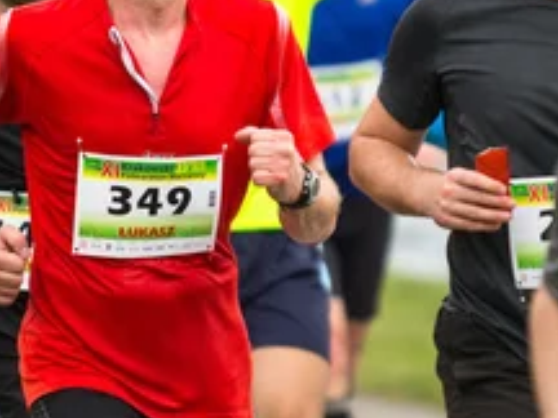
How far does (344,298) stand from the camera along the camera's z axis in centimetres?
2390

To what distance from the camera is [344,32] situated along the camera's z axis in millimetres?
22210

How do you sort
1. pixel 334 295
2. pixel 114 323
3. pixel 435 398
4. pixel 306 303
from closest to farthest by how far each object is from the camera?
1. pixel 114 323
2. pixel 306 303
3. pixel 334 295
4. pixel 435 398

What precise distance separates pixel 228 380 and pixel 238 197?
42 cm

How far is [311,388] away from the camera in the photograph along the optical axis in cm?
1843

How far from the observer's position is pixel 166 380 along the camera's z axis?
14427mm

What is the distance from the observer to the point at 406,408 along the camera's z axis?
32.8 m

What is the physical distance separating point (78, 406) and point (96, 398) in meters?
0.06

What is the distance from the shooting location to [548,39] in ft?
46.6

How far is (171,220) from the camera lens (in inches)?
563

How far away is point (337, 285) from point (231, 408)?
846 centimetres

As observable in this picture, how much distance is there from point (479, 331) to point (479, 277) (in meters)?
0.12

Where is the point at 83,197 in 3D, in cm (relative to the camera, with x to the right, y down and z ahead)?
(-43, -3, 1426)

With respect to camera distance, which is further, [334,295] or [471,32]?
[334,295]

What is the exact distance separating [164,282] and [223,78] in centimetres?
48

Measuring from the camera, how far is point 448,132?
14.6 m

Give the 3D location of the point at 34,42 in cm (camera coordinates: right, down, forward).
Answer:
(-55, -37, 1444)

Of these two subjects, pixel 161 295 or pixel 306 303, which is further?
pixel 306 303

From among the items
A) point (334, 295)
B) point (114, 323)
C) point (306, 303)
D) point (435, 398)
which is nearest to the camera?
point (114, 323)

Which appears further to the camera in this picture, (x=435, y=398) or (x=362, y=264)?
(x=435, y=398)

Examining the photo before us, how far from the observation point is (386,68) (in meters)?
14.9

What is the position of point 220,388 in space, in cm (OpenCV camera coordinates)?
(-13, 41, 1458)

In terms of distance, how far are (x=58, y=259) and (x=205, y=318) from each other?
358mm
